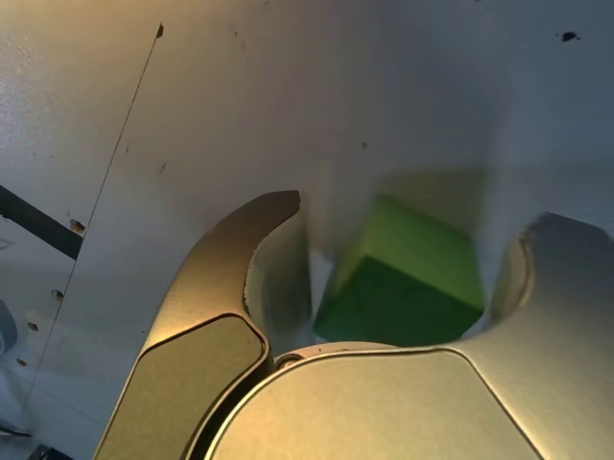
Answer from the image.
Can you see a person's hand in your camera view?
No, there is no person's hand in view.
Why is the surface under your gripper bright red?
The surface isn't bright red; it is a pale whitish grey with some small dark marks and holes.
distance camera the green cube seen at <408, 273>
10.2 centimetres.
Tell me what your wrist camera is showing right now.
My metallic gripper fingers are positioned on either side of a green block resting on a pale, marked surface with a thin dark line and small holes.
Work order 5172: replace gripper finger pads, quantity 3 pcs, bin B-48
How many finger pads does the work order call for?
The work order calls for 3 pcs.
